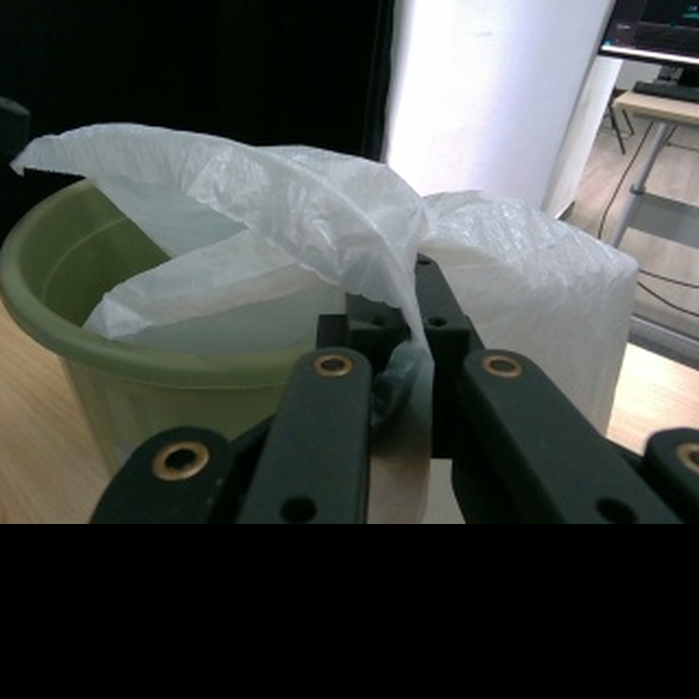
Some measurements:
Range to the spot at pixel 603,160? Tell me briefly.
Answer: About 127.8 in from the camera.
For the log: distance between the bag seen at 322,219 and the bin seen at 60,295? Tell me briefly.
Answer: Just about 8.1 in.
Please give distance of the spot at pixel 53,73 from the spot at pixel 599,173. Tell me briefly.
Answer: About 118.0 in apart.
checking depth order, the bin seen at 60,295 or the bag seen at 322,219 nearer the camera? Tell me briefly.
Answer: Should be the bag.
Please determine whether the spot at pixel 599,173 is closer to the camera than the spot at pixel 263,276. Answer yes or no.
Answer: no
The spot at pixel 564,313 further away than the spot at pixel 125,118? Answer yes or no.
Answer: no
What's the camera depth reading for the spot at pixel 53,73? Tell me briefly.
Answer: Approximately 43.5 in.
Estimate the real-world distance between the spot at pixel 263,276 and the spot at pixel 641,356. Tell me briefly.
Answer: Close to 19.9 in.
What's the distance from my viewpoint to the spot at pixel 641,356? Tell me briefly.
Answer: Maybe 20.1 in.
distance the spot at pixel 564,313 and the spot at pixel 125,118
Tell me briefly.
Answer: That's roughly 55.0 in.
